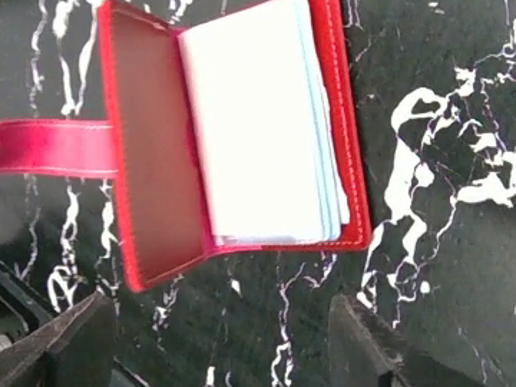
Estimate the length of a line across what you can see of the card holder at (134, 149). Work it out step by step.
Actual size ≈ 10.1 cm
Edge pixels: (151, 15), (187, 269)
Size in pixels = √((187 − 151)² + (269 − 15)²) = 257 px
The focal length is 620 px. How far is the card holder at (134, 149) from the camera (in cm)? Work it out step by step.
Distance from the camera = focal length × actual size ÷ size in pixels = 620 × 10.1 ÷ 257 = 24.4 cm
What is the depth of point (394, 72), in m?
0.23
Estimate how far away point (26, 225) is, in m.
0.42
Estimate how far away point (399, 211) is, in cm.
23.9
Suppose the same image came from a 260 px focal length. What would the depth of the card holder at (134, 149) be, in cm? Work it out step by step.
Distance from the camera = focal length × actual size ÷ size in pixels = 260 × 10.1 ÷ 257 = 10.2 cm
